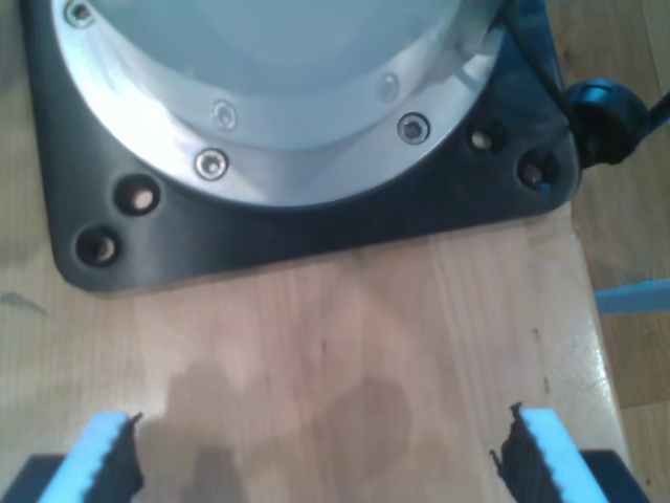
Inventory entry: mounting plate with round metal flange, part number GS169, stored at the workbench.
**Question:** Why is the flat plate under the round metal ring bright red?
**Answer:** The plate under the round metal ring is black, not bright red.

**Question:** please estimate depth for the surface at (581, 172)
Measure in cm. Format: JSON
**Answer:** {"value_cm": 18.1}

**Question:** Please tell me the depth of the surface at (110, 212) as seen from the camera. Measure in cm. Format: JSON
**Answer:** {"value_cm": 17.6}

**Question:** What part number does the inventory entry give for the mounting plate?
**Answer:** The part number given is GS169.

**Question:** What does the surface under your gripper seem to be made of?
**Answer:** It seems to be made of light-coloured wood.

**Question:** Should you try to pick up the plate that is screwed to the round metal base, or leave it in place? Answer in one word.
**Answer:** Leave

